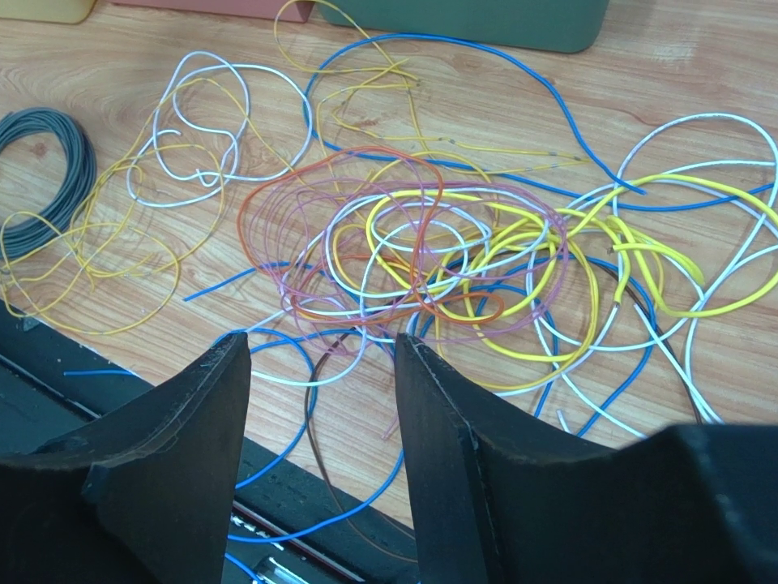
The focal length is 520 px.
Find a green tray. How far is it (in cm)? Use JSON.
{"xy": [506, 29], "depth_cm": 30.3}
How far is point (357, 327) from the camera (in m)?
0.29
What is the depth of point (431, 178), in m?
0.31
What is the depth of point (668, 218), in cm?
26.4
